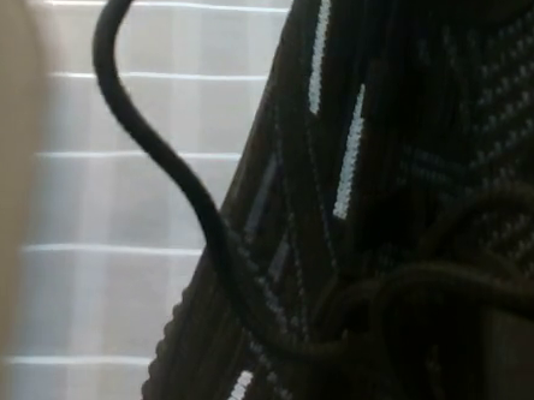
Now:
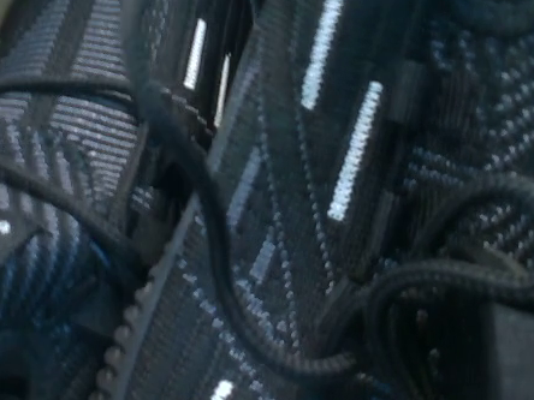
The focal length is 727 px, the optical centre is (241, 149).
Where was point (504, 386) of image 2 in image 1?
on the gripper
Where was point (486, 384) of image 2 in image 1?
on the gripper
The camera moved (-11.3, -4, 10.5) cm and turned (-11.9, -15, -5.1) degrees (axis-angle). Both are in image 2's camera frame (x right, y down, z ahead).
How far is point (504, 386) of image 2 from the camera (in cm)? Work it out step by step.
In image 1: it moves with the camera, so can't triangulate
Estimated depth ≈ 7.2 cm
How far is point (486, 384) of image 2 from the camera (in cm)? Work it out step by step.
In image 1: it moves with the camera, so can't triangulate
Estimated depth ≈ 7.3 cm
